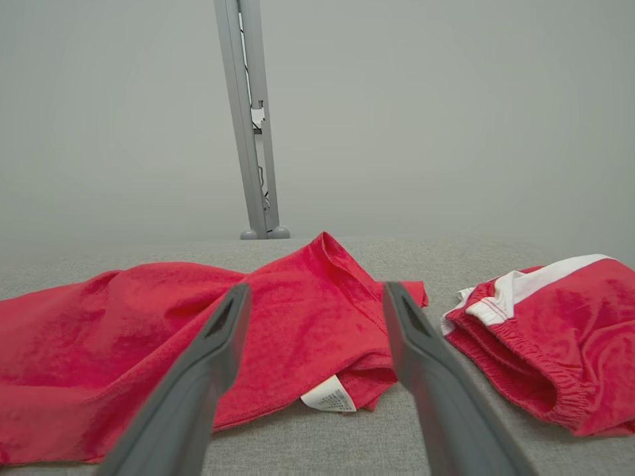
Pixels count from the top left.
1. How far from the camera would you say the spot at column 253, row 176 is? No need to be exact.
69 cm
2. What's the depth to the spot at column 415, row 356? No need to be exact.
8 cm
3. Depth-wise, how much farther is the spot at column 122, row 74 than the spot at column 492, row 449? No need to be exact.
54 cm
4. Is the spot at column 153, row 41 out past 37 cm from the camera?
yes
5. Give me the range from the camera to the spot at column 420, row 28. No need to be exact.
58 cm
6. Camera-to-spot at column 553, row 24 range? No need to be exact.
58 cm
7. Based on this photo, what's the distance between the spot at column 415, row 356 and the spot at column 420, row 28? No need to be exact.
65 cm
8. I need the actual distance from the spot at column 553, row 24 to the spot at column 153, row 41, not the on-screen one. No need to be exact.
69 cm
